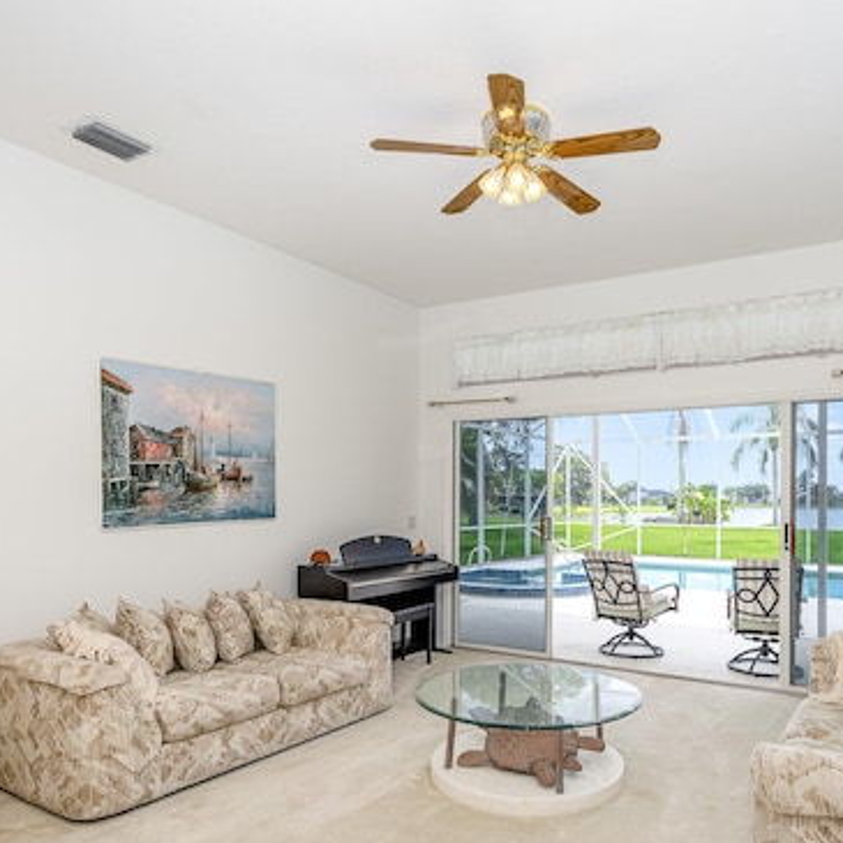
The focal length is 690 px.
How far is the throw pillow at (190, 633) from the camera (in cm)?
373.4
